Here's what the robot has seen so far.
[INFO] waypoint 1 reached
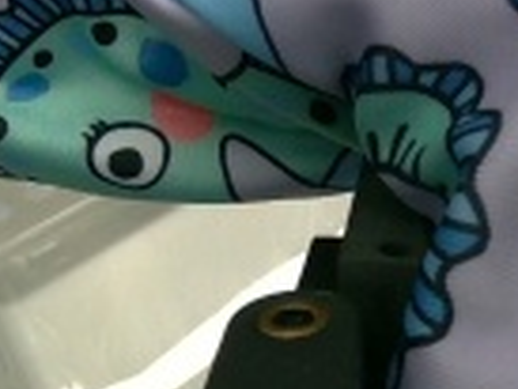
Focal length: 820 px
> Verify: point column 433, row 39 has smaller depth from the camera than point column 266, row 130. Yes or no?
Yes.
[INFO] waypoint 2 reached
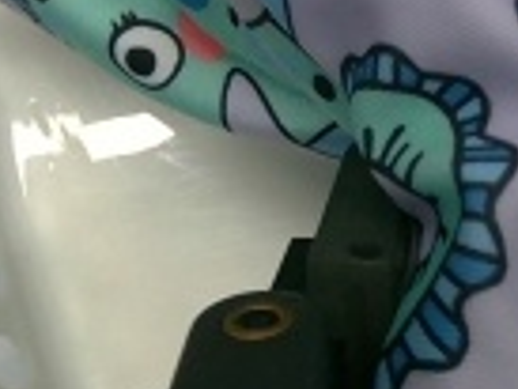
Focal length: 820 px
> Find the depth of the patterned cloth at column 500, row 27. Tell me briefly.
2.9 in or so.
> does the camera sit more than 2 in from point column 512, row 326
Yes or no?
Yes.
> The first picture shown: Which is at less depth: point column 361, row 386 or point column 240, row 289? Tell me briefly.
Point column 361, row 386 is closer to the camera.
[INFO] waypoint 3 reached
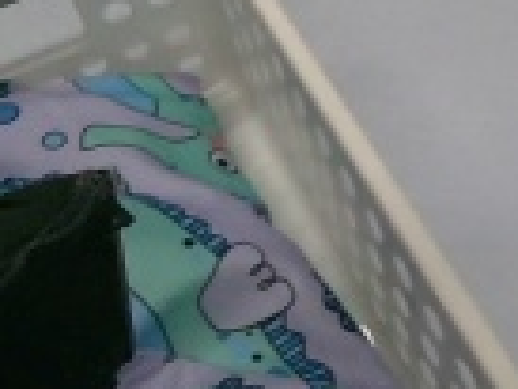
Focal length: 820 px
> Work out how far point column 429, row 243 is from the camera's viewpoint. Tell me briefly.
The camera is 6.7 in from point column 429, row 243.
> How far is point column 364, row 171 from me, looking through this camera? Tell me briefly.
It's roughly 7.3 in from the lens.
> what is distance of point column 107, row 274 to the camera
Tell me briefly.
Maybe 3.6 in.
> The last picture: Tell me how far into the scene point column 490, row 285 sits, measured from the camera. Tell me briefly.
9.4 in, roughly.
